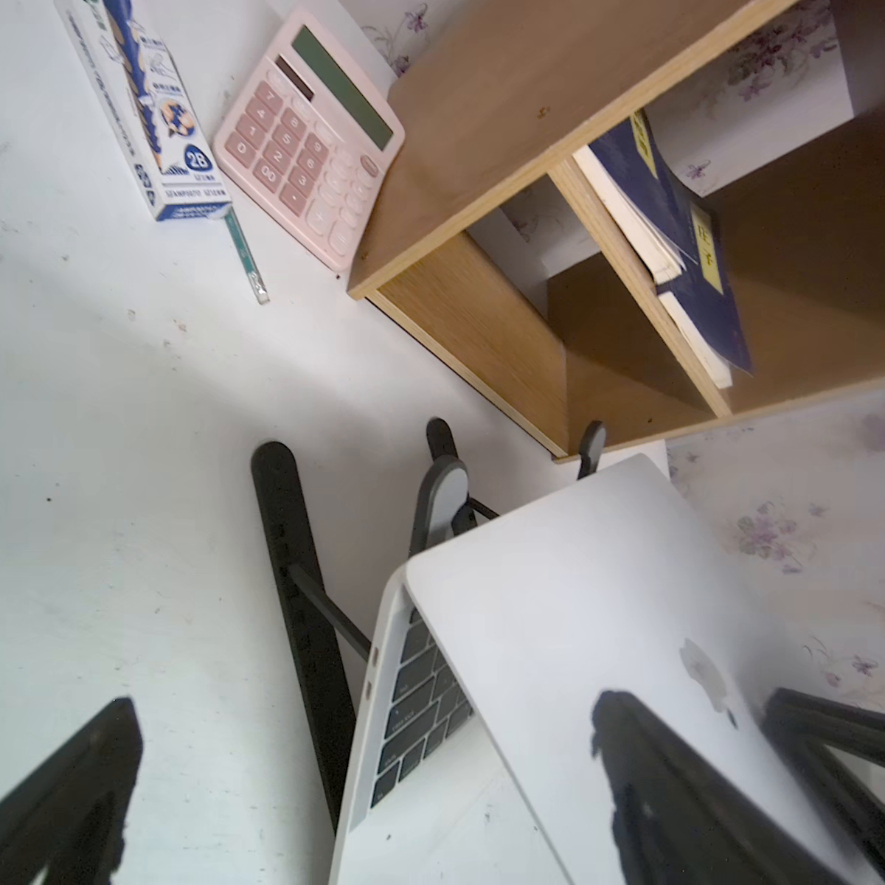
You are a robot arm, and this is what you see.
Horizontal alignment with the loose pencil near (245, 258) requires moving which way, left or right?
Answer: Left
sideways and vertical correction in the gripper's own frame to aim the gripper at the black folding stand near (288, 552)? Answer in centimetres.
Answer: Left: 5.0 centimetres, down: 9.8 centimetres
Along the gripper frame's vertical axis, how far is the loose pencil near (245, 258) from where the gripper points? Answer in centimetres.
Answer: Up: 3.9 centimetres
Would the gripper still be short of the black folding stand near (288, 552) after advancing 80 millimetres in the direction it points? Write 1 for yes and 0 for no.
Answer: 1
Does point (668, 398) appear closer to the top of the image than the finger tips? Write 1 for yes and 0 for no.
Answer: 1
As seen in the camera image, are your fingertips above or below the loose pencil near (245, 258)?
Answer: Below
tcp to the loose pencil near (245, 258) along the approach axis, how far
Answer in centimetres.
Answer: 27.4 centimetres
